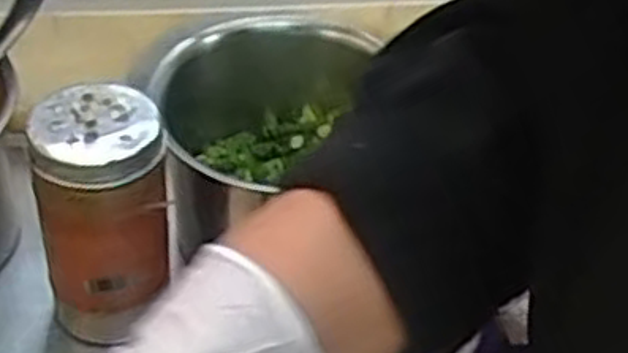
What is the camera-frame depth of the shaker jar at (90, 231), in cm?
46.0
